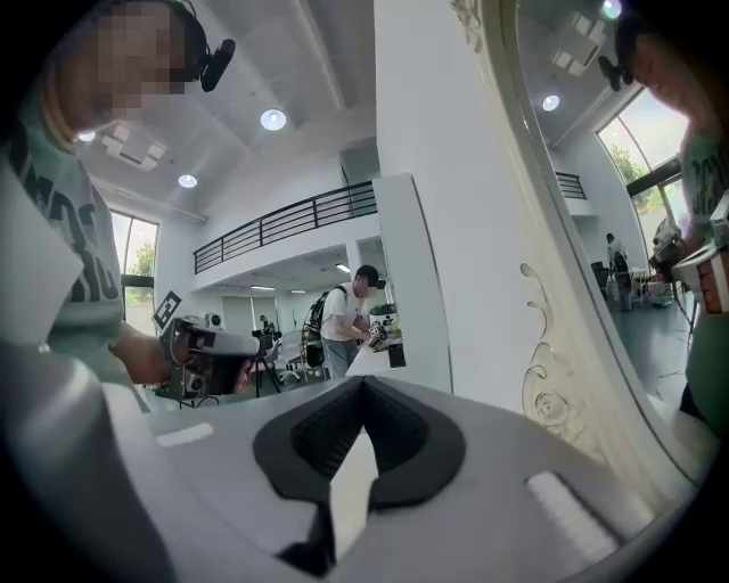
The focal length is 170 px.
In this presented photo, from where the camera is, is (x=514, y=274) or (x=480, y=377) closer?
(x=514, y=274)

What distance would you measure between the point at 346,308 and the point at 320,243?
214.7 cm

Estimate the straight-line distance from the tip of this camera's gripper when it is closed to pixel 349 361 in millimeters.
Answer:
1449

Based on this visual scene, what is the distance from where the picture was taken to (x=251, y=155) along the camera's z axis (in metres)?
3.558

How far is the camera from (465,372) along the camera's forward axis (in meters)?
0.661

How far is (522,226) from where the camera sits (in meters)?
0.224

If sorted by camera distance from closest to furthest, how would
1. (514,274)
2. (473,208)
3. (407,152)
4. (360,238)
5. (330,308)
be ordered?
(514,274) < (473,208) < (407,152) < (330,308) < (360,238)

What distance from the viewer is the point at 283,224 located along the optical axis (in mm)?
3457

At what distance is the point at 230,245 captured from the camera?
3719 mm

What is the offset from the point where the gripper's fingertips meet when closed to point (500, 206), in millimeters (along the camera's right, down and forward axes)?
(273, -222, 164)

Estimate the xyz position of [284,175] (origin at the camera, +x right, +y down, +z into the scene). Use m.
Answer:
(-2.004, -2.832, 3.511)

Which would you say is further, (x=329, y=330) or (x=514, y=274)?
(x=329, y=330)

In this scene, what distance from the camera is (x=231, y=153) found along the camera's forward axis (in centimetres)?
322.0

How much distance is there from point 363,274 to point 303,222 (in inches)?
107.00

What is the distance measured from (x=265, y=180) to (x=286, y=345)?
4.068 m

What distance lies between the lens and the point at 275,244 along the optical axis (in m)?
3.360

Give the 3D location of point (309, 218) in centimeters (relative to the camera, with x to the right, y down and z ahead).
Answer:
(-119.4, -154.5, 334.9)

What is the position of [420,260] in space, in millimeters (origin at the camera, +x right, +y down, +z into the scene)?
(293, -170, 894)

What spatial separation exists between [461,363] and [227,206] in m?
6.049

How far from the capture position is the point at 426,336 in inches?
34.82

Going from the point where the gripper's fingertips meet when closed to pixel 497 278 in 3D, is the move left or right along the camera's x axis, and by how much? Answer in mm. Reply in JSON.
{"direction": "right", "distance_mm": 315}

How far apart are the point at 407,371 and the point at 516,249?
83.0cm

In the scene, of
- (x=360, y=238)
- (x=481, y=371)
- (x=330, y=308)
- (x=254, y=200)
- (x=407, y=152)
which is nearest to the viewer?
(x=481, y=371)

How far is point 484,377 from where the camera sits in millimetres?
464

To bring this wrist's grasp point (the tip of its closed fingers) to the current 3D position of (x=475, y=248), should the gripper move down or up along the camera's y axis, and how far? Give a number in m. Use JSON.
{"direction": "up", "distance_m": 0.174}

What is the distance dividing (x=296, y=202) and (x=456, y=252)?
3.932 metres

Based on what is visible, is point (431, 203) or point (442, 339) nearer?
point (431, 203)
